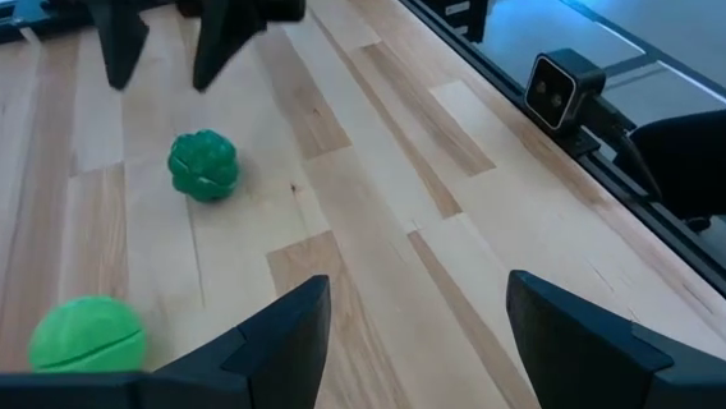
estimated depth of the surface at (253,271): 271 mm
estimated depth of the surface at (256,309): 252 mm
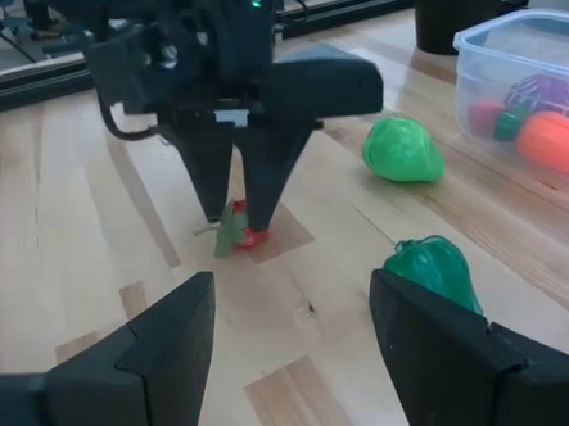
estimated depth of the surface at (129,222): 318 mm
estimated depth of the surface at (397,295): 92 mm
